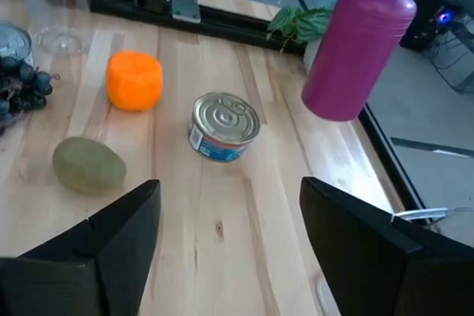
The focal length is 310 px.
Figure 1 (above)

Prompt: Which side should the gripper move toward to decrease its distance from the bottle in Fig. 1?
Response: Right.

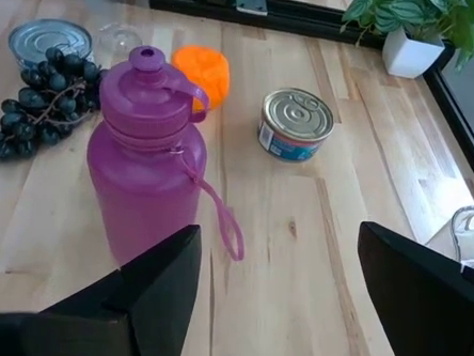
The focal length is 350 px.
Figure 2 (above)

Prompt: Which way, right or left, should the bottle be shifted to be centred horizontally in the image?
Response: Right.

